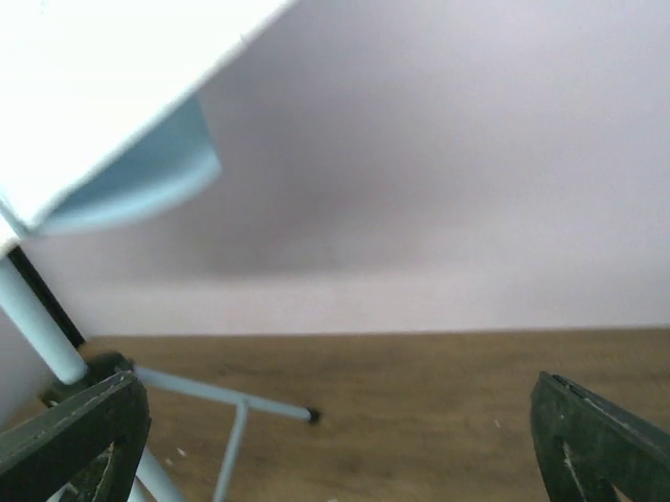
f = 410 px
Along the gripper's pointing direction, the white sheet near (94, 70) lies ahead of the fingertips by 5.9 cm.
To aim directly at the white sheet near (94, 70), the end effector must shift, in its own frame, up.
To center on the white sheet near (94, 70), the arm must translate left.
